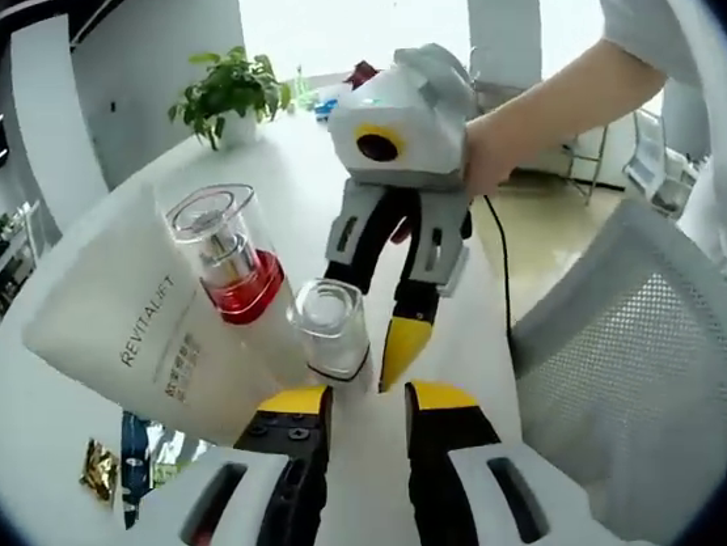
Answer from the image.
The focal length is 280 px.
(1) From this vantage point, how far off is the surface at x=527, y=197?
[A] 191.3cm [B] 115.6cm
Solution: A
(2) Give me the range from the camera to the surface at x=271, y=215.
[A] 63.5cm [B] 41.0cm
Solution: B
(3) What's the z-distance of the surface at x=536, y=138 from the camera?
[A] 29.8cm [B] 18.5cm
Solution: B
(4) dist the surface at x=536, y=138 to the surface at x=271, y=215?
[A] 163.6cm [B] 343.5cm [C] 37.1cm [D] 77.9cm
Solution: C
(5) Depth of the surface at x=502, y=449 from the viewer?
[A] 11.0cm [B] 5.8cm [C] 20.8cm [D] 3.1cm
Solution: B
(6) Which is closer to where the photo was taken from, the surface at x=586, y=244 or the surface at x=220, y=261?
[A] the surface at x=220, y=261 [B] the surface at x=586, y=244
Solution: A
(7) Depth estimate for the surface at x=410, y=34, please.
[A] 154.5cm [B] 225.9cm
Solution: A
